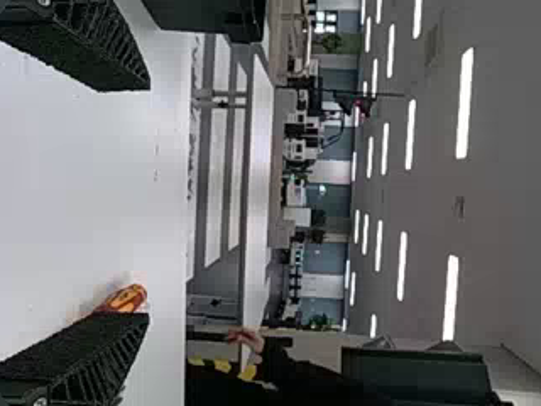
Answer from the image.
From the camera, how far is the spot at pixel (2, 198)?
288 mm
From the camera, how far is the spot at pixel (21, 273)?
309 mm
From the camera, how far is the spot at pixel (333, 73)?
11784 mm
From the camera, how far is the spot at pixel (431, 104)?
5585 mm
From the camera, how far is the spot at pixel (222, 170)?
3870 mm
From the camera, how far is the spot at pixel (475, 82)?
4048 mm
